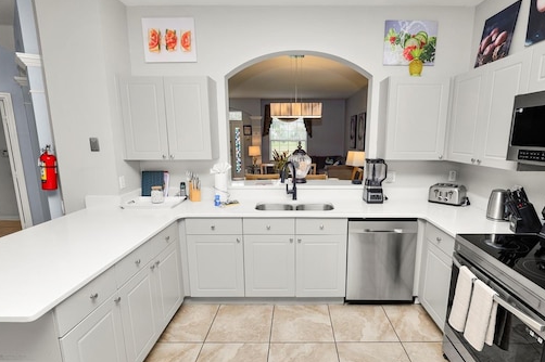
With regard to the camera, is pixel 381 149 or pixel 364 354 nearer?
pixel 364 354

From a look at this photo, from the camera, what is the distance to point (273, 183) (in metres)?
3.22

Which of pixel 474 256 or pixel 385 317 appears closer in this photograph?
pixel 474 256

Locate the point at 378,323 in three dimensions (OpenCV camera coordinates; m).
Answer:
(0.89, 1.20, 2.29)

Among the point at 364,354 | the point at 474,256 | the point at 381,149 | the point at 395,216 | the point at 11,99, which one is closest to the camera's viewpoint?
the point at 474,256

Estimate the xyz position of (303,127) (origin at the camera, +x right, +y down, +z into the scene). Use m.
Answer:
(1.14, -1.89, 10.14)

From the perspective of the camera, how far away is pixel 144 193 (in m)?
3.06

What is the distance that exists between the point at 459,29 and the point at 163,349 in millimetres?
3790

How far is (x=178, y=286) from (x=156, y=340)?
44 centimetres

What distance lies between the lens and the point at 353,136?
28.2 ft

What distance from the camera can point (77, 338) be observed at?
1369 mm

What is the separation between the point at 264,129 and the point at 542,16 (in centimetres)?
808

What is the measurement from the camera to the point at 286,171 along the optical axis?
123 inches

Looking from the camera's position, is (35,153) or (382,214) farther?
(35,153)

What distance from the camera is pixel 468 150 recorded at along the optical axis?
2239mm

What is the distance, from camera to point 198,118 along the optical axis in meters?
2.71

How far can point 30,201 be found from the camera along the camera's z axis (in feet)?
13.0

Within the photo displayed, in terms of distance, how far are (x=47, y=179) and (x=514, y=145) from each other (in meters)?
3.64

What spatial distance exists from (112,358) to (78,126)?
1.96 meters

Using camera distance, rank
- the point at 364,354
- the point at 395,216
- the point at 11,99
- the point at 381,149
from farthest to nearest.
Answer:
the point at 11,99
the point at 381,149
the point at 395,216
the point at 364,354

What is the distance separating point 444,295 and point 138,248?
216 centimetres

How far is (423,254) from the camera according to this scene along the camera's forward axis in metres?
2.33

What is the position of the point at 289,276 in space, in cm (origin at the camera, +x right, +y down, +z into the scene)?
(16, 86, 253)
